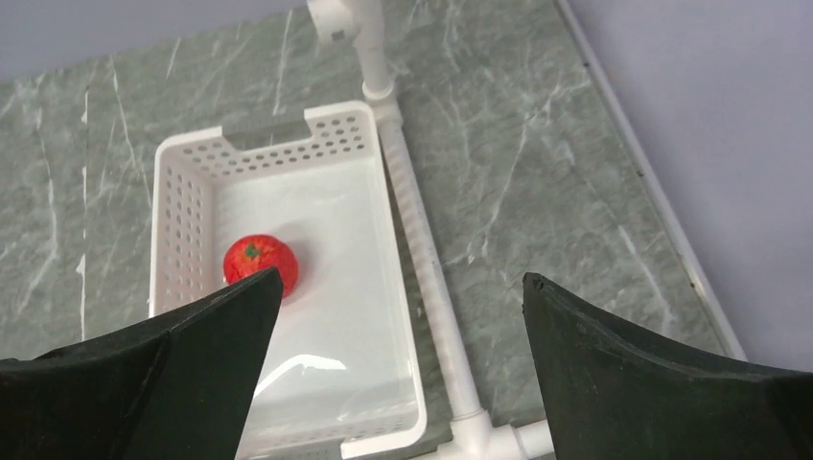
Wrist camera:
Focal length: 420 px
Prompt: Please report the left/right offset of the white basket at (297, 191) from the gripper. Report lengths in centimeters. Positive means right.
Response: -12

Prompt: tcp to the white basket along the approach axis, how far
Report lengths in centimeters.
Response: 24

